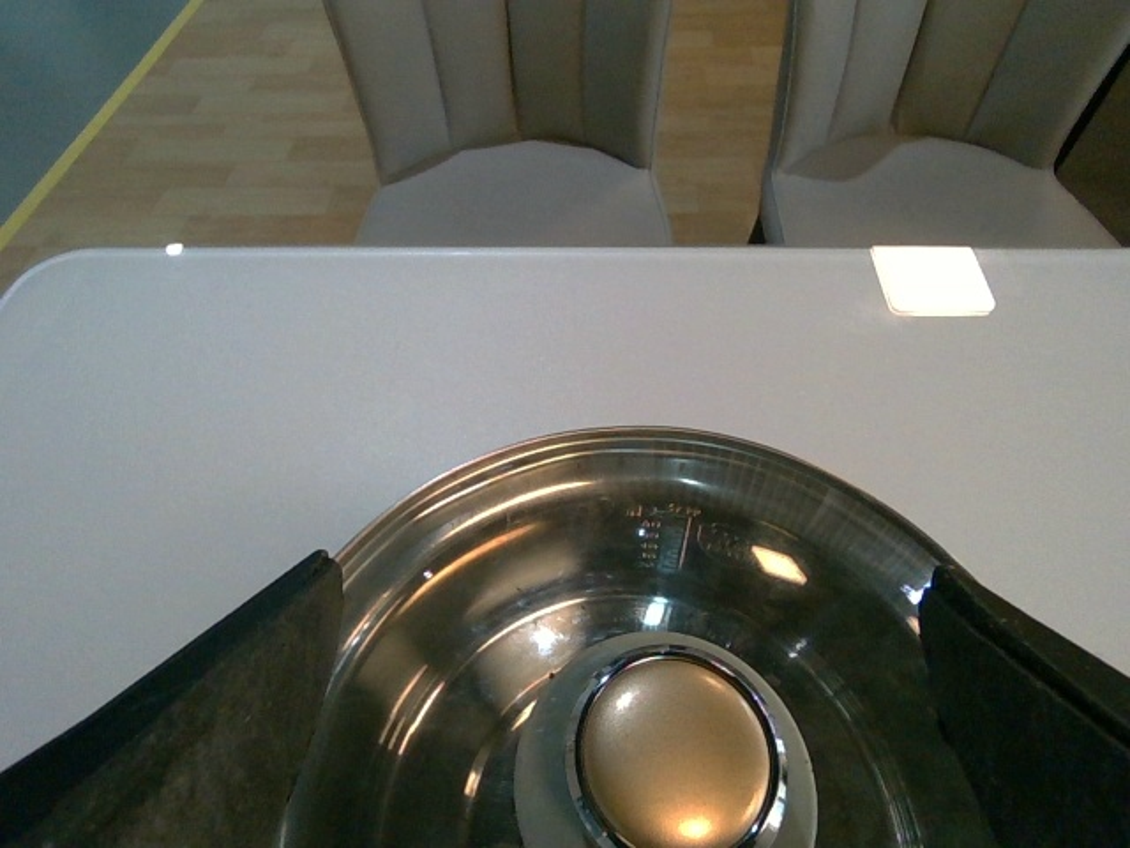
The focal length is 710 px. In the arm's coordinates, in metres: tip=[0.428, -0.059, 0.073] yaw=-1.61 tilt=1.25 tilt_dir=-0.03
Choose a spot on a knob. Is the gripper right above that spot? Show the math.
Knob: at (680, 751)
Where the gripper would land: (606, 727)
Error right in the image ≈ 0.015 m
Error up in the image ≈ -0.004 m
Image right, in the arm's axes = (cos(yaw), sin(yaw)) = (cos(-1.61), sin(-1.61)) = (-0.039, -0.999)
Image up, in the arm's axes = (-sin(yaw), cos(yaw)) = (0.999, -0.039)
Move = error right × image right + error up × image up = 0.015 × (-0.039, -0.999) + (-0.004) × (0.999, -0.039) = (-0.005, -0.015) m
Goal = tip + move = (0.428, -0.059) + (-0.005, -0.015) = (0.423, -0.074) m
Length of the move = √((-0.005)² + (-0.015)²) = 0.016 m
Lined up (within 0.02 m)? 0.016 < 0.02, so yes
